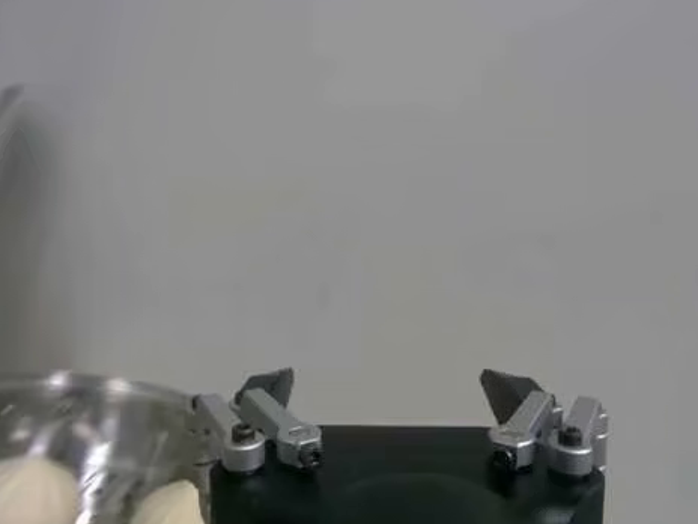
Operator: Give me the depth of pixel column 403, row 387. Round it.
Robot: ~54 centimetres
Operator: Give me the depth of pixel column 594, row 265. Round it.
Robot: ~44 centimetres
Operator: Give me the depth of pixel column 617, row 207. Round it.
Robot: ~44 centimetres
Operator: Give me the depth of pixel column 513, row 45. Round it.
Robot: ~53 centimetres
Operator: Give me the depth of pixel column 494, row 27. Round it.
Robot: ~54 centimetres
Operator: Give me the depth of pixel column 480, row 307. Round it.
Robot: ~50 centimetres
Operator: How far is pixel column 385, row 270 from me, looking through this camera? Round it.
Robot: ~58 centimetres
